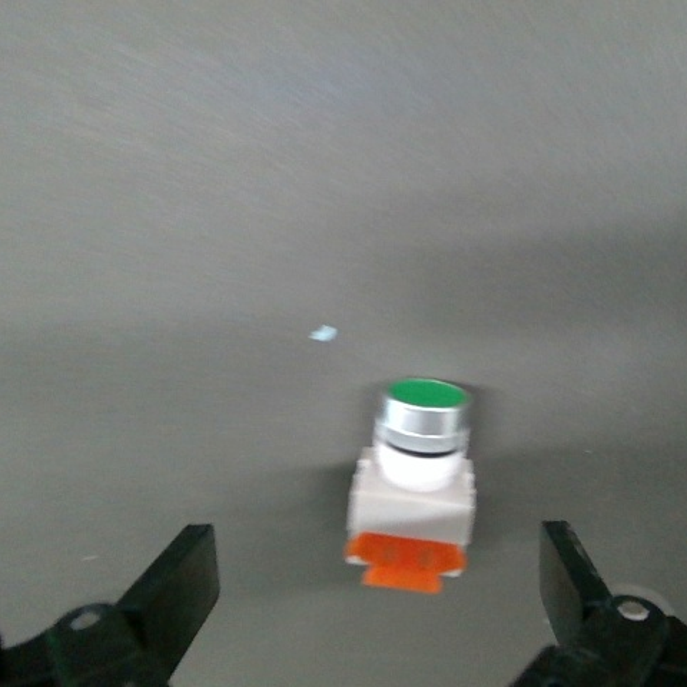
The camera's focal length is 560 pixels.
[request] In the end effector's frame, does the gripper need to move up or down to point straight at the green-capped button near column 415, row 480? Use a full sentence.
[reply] In the end effector's frame, pointing straight at the green-capped button near column 415, row 480 requires the gripper to move up.
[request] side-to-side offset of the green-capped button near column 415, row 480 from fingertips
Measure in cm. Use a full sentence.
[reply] The lateral offset of the green-capped button near column 415, row 480 from the gripper fingertips is 1.1 centimeters right.
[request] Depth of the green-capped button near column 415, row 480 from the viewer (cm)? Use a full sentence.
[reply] In camera coordinates, the green-capped button near column 415, row 480 has a depth of 17.1 centimeters.
